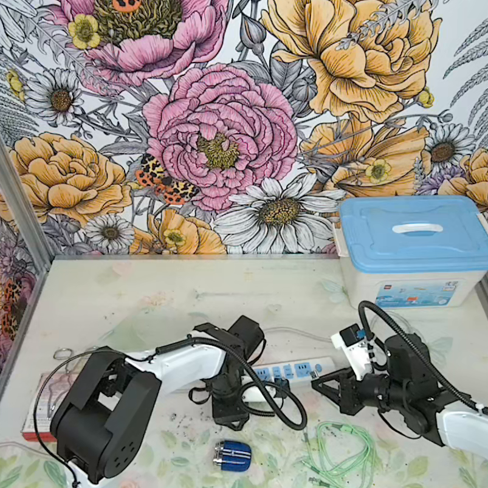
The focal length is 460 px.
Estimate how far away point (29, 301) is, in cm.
120.1
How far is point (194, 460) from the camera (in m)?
0.891
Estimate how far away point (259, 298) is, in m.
1.146
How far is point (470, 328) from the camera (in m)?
1.096
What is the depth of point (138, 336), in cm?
107.9
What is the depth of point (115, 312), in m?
1.123
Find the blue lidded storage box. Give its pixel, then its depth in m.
(394, 251), 1.016 m
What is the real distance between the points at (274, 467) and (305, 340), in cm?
30.5
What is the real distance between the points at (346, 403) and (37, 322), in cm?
75.8
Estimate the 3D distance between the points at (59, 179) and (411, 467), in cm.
99.4
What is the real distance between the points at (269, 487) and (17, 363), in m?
0.627
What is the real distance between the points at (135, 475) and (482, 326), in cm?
85.3
